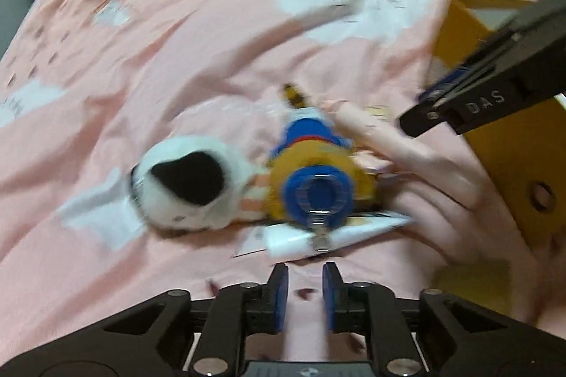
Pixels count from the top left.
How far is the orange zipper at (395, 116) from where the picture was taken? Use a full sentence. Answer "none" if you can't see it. none
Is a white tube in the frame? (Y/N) Y
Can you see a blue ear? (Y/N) N
